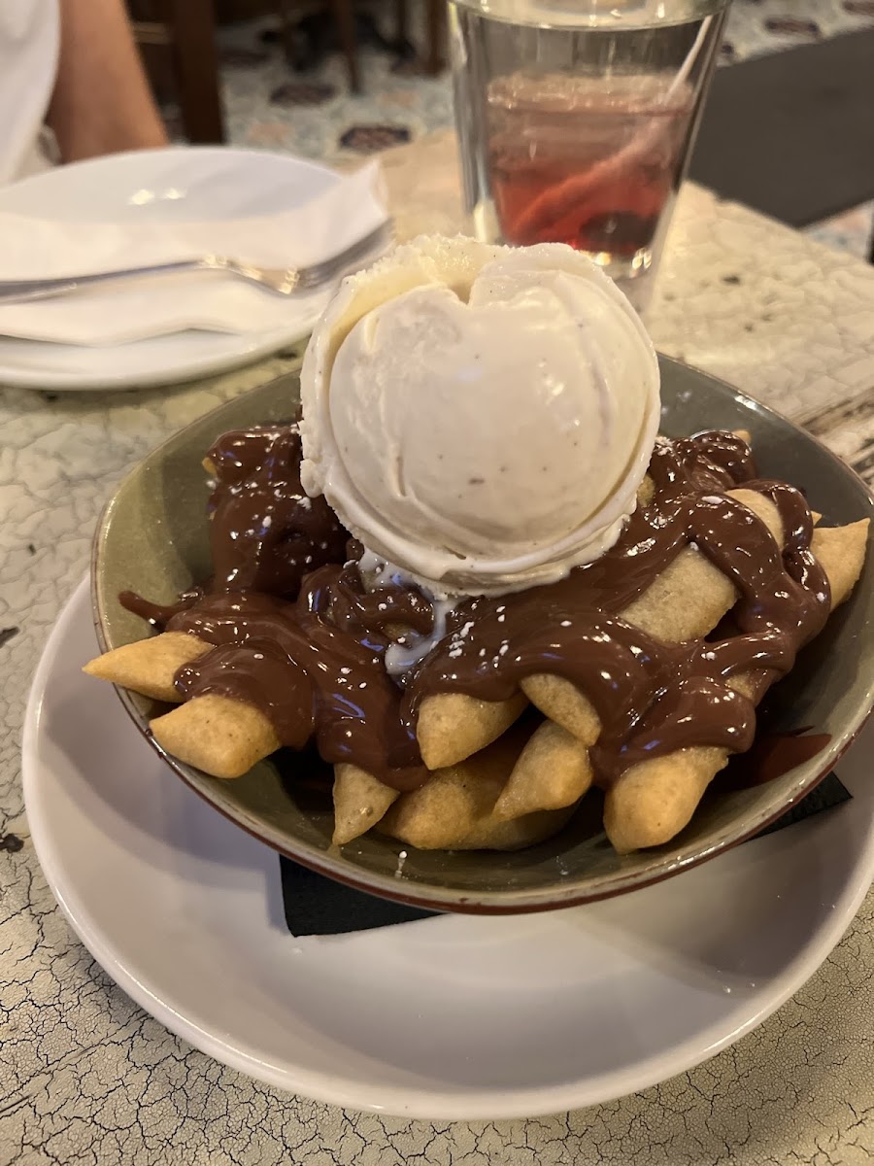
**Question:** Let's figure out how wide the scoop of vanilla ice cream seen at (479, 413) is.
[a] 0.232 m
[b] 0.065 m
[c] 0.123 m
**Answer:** [b] 0.065 m

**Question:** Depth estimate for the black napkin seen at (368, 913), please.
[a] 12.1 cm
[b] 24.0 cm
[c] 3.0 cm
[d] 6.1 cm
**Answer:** [b] 24.0 cm

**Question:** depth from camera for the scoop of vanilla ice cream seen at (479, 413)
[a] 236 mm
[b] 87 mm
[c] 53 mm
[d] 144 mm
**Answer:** [a] 236 mm

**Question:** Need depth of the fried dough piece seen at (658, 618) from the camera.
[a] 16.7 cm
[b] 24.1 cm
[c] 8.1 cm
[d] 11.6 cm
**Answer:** [b] 24.1 cm

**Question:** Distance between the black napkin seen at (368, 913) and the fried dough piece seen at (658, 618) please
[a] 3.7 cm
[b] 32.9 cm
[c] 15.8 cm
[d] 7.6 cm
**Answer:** [d] 7.6 cm

